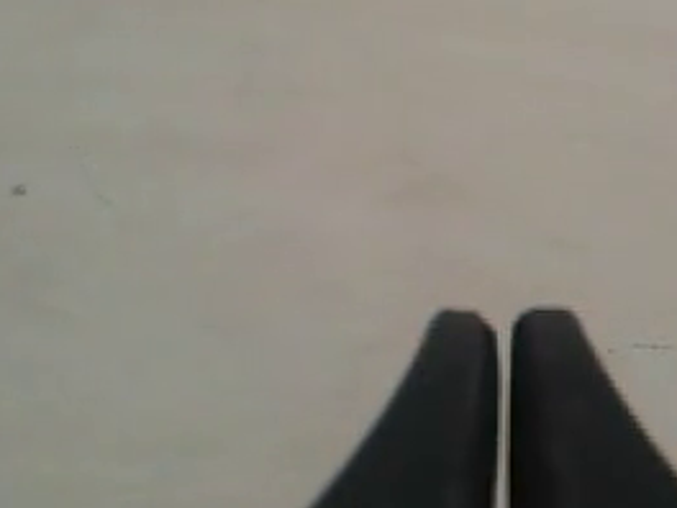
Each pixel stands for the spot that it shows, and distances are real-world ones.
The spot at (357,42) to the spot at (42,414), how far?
approx. 0.174m
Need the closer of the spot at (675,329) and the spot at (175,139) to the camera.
the spot at (675,329)
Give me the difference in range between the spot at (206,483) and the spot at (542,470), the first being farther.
approx. 0.218m
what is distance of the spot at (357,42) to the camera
approx. 0.438m
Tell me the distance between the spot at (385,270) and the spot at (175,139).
approx. 0.084m
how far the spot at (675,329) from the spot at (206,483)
approx. 0.130m
